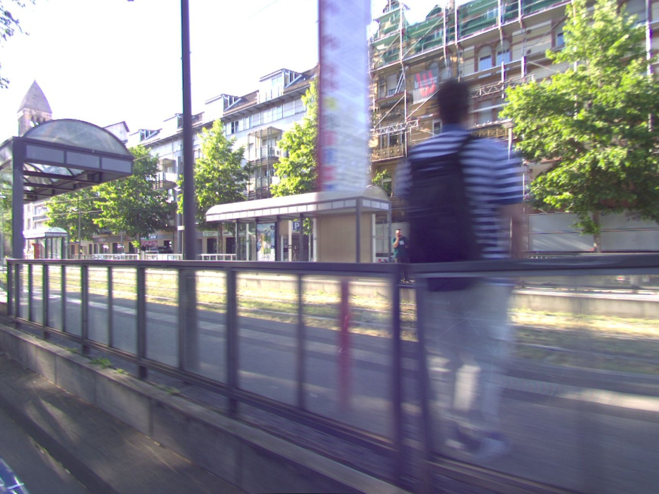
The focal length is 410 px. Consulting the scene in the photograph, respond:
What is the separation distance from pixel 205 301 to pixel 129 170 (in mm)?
4859

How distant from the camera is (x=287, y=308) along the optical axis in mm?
9440

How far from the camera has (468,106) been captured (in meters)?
1.76

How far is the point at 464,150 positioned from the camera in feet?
5.79

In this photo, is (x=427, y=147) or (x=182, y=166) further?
(x=182, y=166)

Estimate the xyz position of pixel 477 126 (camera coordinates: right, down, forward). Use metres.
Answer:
(0.64, -0.51, 1.80)

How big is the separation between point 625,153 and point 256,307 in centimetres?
1472

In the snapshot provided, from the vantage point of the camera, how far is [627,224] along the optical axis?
809 inches

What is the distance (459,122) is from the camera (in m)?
1.96

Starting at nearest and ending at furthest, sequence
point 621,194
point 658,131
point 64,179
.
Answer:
1. point 64,179
2. point 658,131
3. point 621,194

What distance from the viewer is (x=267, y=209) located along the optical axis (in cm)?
1560

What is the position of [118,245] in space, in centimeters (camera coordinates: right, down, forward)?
(-3148, -27, 5968)

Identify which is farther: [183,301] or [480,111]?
[183,301]

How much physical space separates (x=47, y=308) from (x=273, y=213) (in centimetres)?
891

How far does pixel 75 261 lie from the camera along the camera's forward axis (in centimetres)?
398

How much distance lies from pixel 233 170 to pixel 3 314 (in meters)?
31.5

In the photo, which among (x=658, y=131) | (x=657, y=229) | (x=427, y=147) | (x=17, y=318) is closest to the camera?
(x=427, y=147)

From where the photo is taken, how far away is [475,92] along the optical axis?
1780 mm

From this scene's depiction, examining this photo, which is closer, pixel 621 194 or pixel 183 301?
pixel 183 301

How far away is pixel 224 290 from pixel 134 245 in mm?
37481

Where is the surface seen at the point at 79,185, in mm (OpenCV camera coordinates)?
(-5433, -1304, 8636)

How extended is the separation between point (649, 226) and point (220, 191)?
28.7 metres

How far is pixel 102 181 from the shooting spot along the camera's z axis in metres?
7.95
